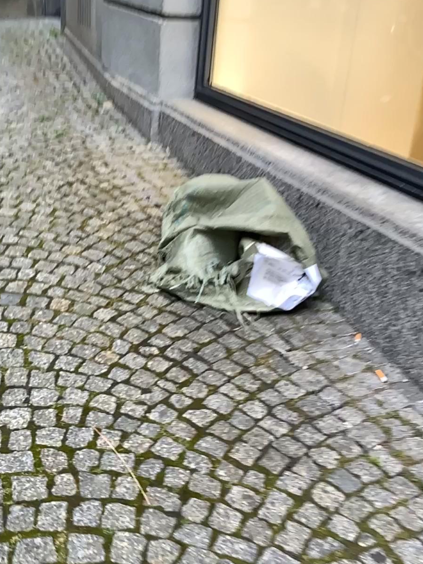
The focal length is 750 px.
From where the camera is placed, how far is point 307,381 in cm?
162

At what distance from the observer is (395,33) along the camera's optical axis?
9.35 feet

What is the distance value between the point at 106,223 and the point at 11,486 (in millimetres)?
1109

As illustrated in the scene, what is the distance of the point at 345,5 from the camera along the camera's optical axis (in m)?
3.07

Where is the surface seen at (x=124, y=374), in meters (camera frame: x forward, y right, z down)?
(1.58, -0.18, 0.19)

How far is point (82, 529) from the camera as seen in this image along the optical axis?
1.18 meters

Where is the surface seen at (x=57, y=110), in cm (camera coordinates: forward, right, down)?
(315, -66, -73)

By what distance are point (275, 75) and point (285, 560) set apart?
2327 millimetres

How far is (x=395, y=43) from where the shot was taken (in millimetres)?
2858

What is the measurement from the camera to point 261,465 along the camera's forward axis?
1.37 metres

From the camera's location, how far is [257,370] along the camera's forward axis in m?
1.64

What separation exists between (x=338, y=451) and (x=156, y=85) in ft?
6.71

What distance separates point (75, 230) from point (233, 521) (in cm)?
115

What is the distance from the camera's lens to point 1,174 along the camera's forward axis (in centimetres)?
249

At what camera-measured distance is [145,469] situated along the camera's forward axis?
132cm

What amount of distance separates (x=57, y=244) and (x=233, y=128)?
71cm

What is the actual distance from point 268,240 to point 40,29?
3327mm

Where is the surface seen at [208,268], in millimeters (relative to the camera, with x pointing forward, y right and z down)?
(1872, -7, -33)
